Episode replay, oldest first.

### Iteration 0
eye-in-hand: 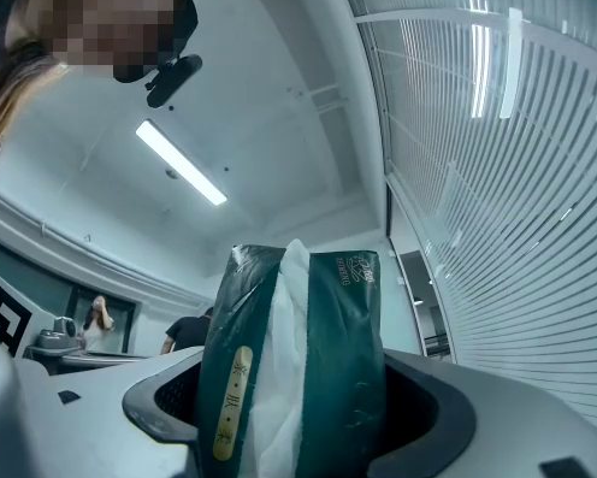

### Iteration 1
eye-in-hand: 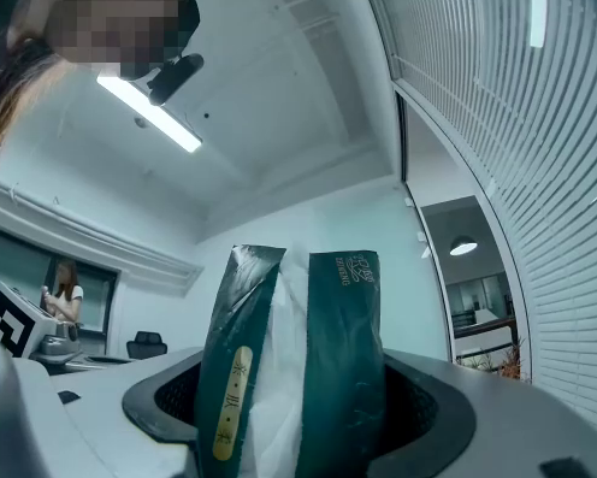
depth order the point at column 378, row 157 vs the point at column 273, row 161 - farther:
the point at column 273, row 161
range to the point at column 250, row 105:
1.93m
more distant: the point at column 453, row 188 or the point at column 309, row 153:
the point at column 309, row 153
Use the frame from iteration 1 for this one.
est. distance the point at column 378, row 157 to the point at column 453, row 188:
0.92m
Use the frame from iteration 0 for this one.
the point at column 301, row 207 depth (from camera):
3.19m
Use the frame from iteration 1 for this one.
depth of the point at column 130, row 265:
1.94m
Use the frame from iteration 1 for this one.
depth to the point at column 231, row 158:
2.50m
